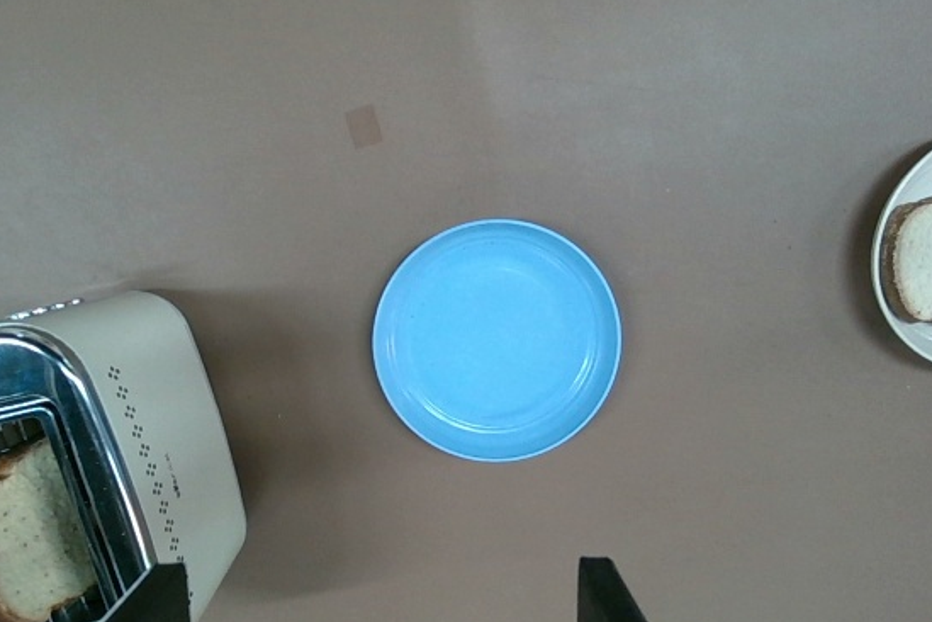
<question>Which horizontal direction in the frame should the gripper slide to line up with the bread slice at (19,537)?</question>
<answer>left</answer>
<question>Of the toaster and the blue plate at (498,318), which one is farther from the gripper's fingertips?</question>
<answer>blue plate</answer>
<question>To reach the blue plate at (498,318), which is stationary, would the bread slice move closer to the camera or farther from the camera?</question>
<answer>farther</answer>
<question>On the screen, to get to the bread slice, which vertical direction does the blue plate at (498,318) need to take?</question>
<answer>down</answer>
